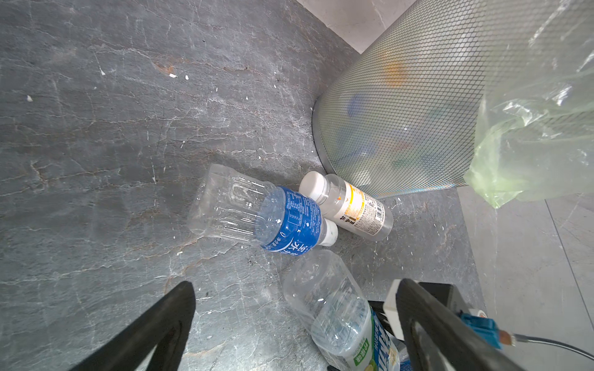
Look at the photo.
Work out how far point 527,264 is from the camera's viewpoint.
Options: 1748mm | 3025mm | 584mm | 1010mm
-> 584mm
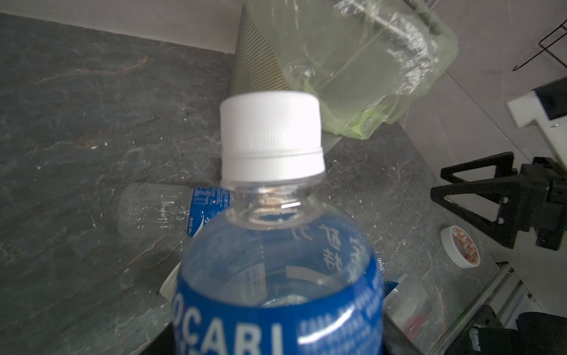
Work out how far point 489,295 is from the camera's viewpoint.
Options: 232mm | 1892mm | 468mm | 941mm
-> 468mm
